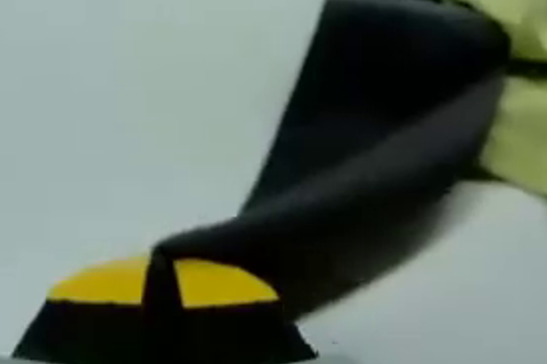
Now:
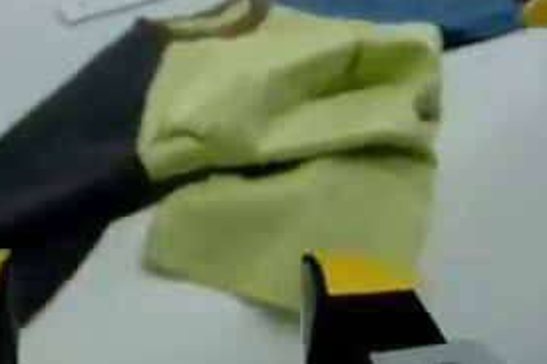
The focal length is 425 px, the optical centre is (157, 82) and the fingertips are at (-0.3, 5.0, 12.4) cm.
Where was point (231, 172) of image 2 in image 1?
[511, 73]
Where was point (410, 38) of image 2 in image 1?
out of view
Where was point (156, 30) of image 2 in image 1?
out of view
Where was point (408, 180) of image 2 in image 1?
out of view
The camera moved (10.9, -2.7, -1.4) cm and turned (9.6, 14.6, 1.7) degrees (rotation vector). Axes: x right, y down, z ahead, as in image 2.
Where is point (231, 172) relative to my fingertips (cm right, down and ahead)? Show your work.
Match in image 1: (511, 73)
Lens distortion: too large to triangulate
Depth ≈ 23.7 cm
Right of the camera = (x - centre x) × depth / focal length = (231 - 157) × 23.7 / 425 = 4.1 cm
Down from the camera = (y - centre y) × depth / focal length = (172 - 82) × 23.7 / 425 = 5.0 cm
Offset = (right, down, depth) - fingertips = (4.1, 5.0, 23.7) - (-0.3, 5.0, 12.4) = (4.4, 0.0, 11.3) cm
Between the fingers? no
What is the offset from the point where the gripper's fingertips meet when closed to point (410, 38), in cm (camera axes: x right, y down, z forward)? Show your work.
Match in image 1: out of view, so can't triangulate
Depth ≈ 26.6 cm
Right of the camera ≈ 18.2 cm
Down from the camera ≈ -3.1 cm
Offset = (right, down, depth) - fingertips = (18.2, -3.1, 26.6) - (-0.3, 5.0, 12.4) = (18.5, -8.1, 14.2) cm
Between the fingers? no
